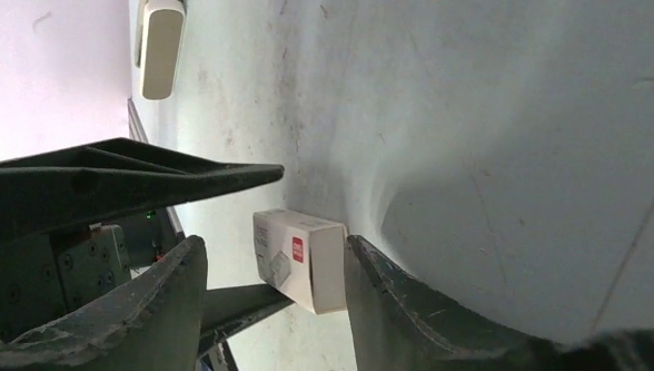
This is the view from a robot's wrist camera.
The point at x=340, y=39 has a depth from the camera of 0.161 meters.
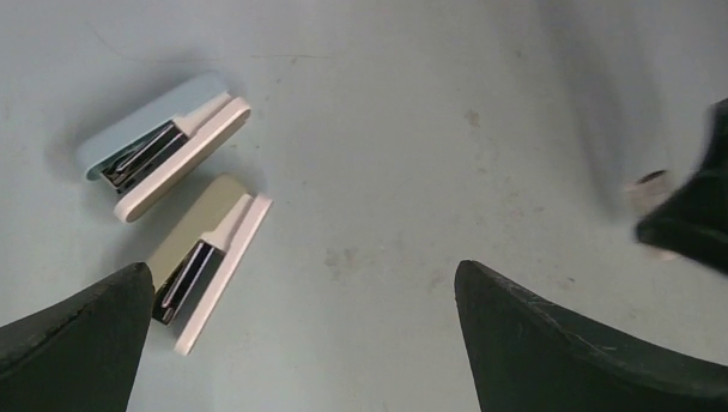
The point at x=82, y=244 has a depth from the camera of 0.292 meters.
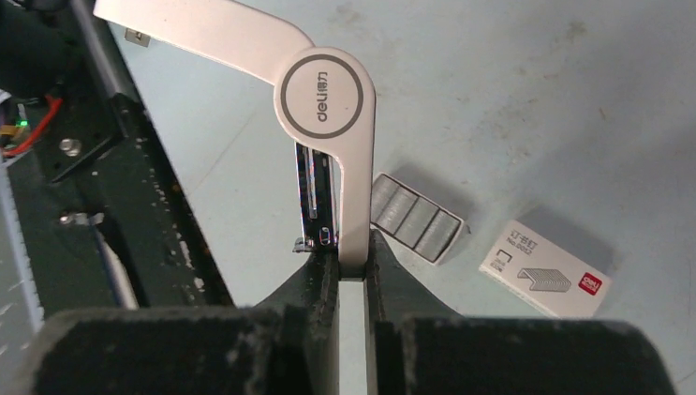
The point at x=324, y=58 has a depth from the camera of 0.098 meters.
